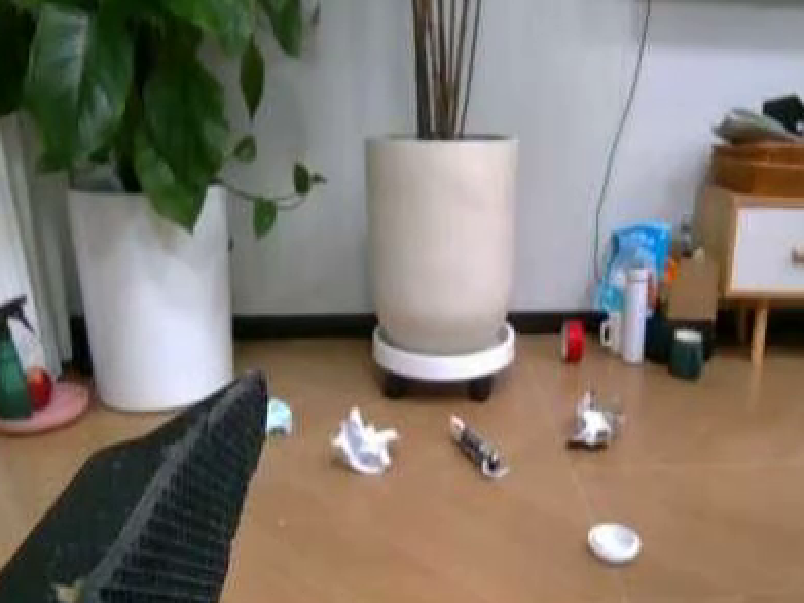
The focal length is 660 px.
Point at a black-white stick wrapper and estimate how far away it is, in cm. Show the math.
Location: (478, 447)
Edge pixels: (450, 422), (503, 474)
Size in pixels = √((503 − 450)² + (474 − 422)²) = 74 px
Actual size ≈ 17.1 cm
Distance from the camera = focal length × actual size ÷ size in pixels = 660 × 17.1 ÷ 74 = 152.5 cm
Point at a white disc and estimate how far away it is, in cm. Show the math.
Location: (613, 544)
Edge pixels: (587, 544), (640, 544)
Size in pixels = 640 − 587 = 53 px
Actual size ≈ 9.6 cm
Distance from the camera = focal length × actual size ÷ size in pixels = 660 × 9.6 ÷ 53 = 119.5 cm
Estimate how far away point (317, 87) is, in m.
2.021
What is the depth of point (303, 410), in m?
1.695
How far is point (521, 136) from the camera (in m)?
2.096
